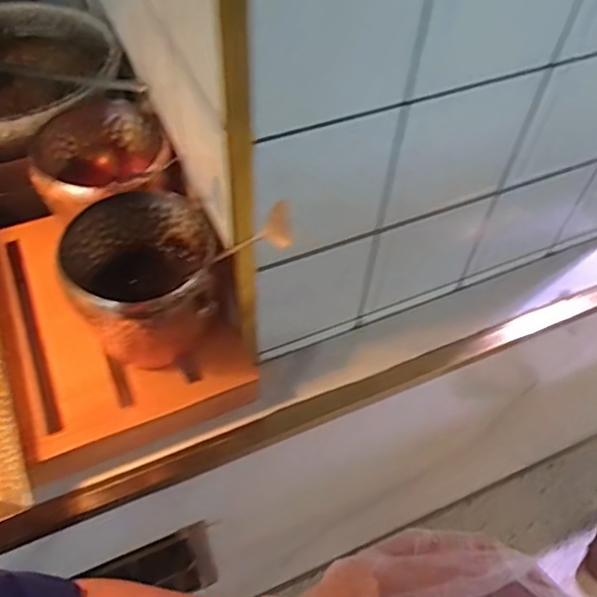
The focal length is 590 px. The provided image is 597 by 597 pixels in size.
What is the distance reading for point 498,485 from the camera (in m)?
1.491

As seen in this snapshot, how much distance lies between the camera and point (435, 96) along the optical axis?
0.488 m

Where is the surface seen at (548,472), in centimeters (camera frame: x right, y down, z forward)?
(63.5, 44.4, 151.0)

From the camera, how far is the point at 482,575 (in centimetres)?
28.7

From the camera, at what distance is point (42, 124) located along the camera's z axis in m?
0.665

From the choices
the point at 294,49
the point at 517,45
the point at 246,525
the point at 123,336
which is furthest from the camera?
the point at 246,525

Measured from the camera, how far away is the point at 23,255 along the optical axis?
0.719 meters

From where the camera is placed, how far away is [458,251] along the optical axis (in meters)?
0.707

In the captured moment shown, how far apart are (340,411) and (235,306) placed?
0.178m

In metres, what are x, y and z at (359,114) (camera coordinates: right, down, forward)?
(0.048, -0.145, 0.468)

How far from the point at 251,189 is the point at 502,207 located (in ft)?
1.076

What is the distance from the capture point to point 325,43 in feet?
1.340

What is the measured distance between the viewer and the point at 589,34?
1.676 feet

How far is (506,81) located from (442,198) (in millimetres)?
128

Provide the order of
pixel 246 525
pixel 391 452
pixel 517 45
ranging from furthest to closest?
1. pixel 391 452
2. pixel 246 525
3. pixel 517 45

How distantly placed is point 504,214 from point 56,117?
522mm

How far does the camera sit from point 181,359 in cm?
63.0

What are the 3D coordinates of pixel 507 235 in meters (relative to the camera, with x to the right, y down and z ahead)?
(0.256, -0.077, 0.728)

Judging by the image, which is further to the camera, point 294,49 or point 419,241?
point 419,241

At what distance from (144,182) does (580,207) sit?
1.755ft

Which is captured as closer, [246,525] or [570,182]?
[570,182]

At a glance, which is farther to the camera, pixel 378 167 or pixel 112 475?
pixel 112 475

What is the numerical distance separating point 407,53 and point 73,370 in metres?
0.444
